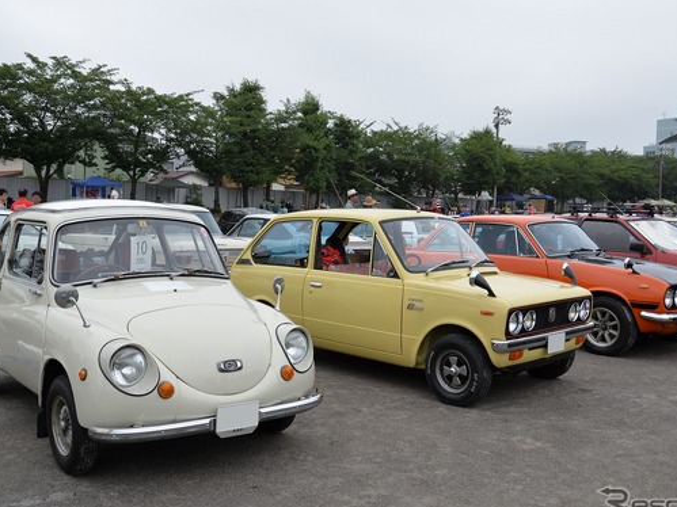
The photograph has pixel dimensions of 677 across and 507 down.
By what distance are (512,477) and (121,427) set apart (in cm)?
248

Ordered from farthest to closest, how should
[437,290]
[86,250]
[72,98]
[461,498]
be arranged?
[72,98]
[437,290]
[86,250]
[461,498]

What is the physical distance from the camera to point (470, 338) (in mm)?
5825

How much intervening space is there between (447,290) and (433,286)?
0.15 m

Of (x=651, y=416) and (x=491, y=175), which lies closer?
(x=651, y=416)

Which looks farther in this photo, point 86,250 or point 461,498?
point 86,250

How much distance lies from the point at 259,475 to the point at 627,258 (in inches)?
260

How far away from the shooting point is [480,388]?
224 inches

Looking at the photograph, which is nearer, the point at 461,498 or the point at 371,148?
the point at 461,498

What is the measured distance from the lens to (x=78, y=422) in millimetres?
4018

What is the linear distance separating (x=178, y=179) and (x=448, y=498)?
48456mm

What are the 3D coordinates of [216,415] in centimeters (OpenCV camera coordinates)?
(-73, 97, 397)

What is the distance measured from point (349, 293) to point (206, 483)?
279cm

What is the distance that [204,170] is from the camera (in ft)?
118

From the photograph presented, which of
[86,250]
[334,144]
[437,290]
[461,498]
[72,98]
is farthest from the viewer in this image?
[334,144]

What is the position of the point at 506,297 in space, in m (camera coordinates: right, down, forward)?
(1.45, 0.38, 5.71)

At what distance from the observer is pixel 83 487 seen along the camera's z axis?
407 centimetres

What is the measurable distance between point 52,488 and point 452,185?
4468 centimetres

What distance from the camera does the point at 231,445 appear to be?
480 cm

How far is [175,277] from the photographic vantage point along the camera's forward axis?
5.02 m

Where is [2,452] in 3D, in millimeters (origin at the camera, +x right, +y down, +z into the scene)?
(-2356, 1391, 4657)

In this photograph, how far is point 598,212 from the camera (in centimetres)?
1126

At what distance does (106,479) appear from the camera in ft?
13.8
